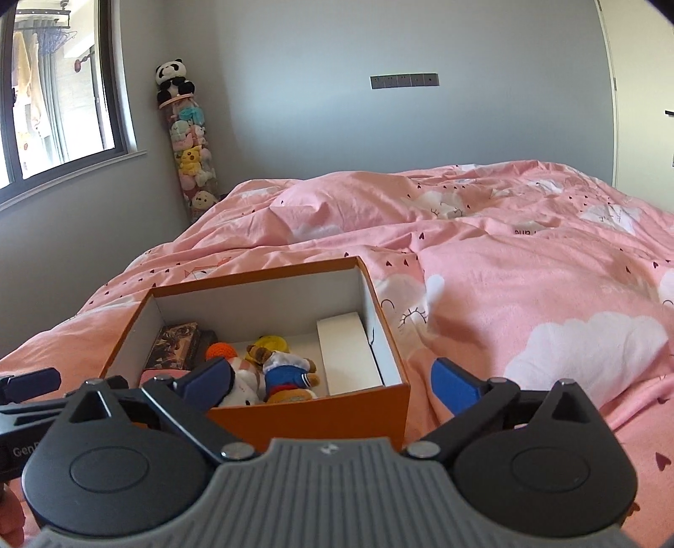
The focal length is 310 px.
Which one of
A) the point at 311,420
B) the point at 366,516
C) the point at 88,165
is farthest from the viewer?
the point at 88,165

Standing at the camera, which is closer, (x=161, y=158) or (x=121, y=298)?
(x=121, y=298)

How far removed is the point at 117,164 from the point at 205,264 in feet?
4.533

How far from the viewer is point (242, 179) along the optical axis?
2149 millimetres

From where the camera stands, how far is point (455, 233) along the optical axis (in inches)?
22.39

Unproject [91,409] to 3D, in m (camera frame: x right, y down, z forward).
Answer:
(-0.069, 0.036, 0.066)

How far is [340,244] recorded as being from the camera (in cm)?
68.0

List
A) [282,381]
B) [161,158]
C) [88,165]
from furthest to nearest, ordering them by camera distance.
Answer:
[161,158]
[88,165]
[282,381]

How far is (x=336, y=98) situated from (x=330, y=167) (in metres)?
0.479

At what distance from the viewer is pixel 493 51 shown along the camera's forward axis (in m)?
1.433

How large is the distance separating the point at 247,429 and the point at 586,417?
22.7 cm

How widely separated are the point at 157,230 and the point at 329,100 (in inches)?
54.55

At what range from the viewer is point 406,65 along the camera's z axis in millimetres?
1611

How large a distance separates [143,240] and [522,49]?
275.6cm

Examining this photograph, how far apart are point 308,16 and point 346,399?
2.272 metres

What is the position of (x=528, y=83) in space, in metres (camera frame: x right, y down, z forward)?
(1.311, -1.344, 1.479)

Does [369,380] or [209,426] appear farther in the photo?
[369,380]

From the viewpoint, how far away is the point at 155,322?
15.43 inches

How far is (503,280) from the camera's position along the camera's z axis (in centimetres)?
33.3

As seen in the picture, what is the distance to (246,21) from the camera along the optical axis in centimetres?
156.3

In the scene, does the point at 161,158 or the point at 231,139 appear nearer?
the point at 161,158

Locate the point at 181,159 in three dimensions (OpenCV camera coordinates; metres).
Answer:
(-1.021, -0.852, 1.867)

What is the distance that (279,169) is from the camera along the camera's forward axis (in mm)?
2081
